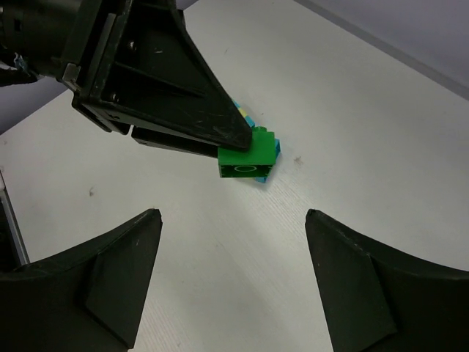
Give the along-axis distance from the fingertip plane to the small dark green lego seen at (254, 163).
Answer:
roughly 2.6 cm
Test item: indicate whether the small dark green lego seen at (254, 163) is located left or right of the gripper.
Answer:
right
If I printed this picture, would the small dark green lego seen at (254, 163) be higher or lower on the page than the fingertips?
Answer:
higher
